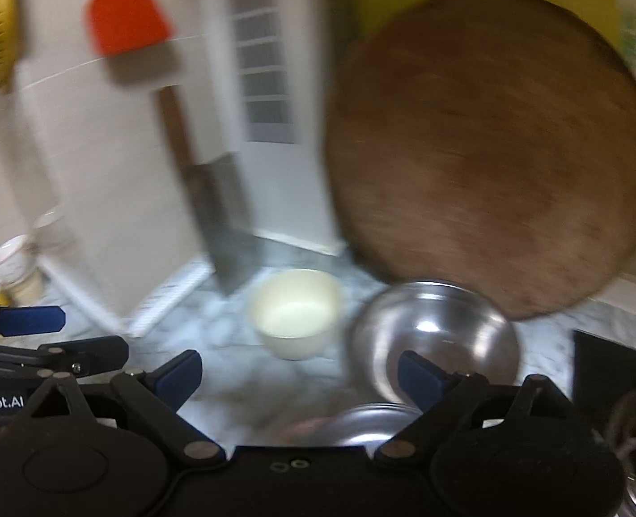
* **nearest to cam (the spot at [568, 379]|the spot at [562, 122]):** the spot at [562, 122]
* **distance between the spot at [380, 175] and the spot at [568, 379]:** 0.336 meters
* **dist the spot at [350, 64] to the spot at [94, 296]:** 0.435 meters
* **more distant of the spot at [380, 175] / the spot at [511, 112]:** the spot at [380, 175]
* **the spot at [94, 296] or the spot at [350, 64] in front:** the spot at [350, 64]
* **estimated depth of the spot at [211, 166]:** 0.394 meters
